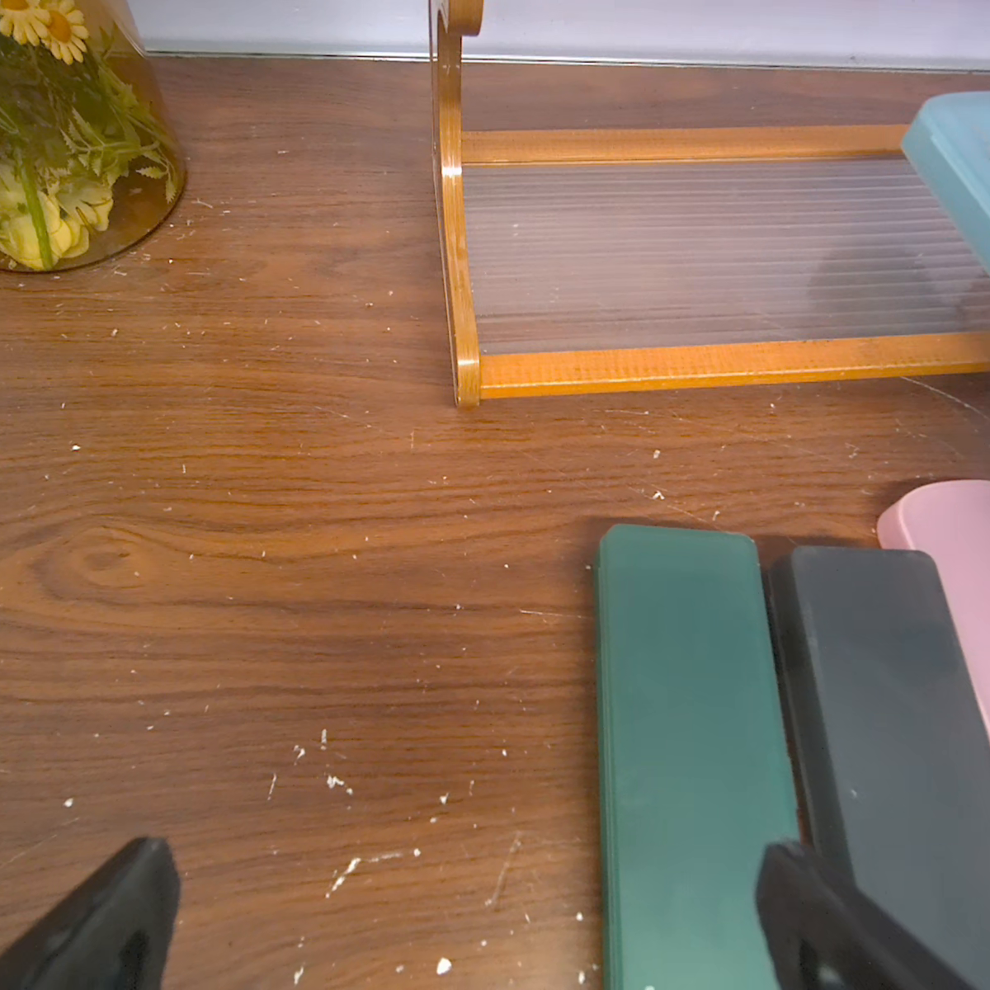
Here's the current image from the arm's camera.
**How far past the fingertips, in the pointing direction, is the teal case @ (694, 761)? Roughly is fine.**
About 9 cm

**The teal case @ (694, 761): left or right of the hand?**
Right

